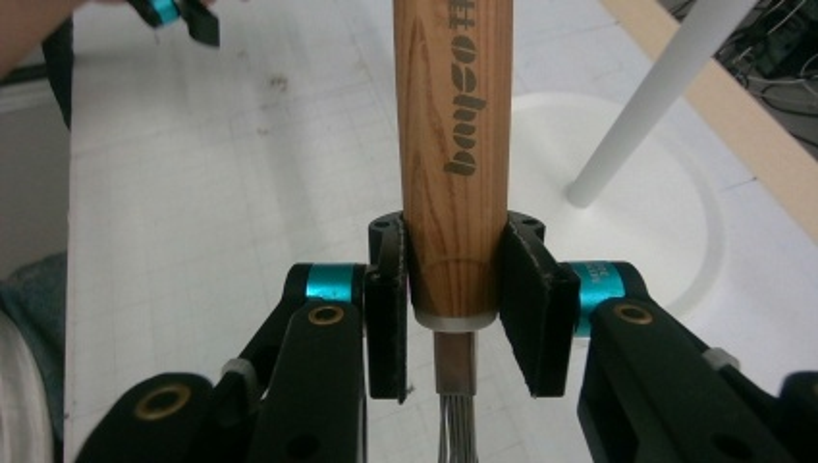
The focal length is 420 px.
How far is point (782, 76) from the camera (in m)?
1.274
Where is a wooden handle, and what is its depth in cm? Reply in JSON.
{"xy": [452, 33], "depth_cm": 8.0}
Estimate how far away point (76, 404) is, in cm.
24.2
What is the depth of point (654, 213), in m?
0.300
